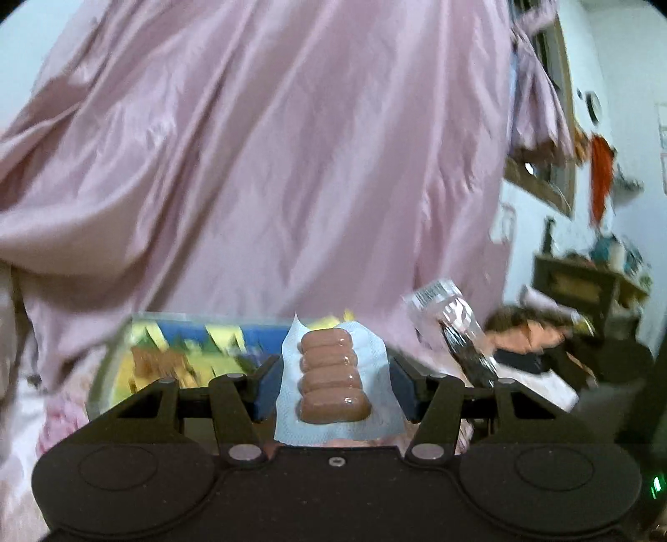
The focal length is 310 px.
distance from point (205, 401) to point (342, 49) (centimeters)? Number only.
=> 67.4
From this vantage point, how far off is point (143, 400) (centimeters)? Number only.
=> 7.7
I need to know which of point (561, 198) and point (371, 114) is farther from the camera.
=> point (561, 198)
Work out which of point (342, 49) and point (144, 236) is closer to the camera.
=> point (144, 236)
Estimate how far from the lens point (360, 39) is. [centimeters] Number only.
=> 49.6
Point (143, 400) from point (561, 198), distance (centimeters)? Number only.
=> 148.8
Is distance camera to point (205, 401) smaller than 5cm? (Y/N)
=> N
